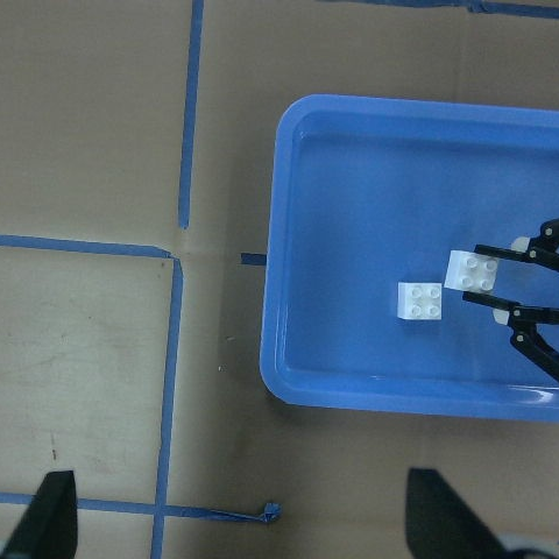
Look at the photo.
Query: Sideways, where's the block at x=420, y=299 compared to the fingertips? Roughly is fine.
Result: My estimate is 18 cm right.
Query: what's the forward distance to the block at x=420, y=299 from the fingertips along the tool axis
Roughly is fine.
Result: 31 cm more.
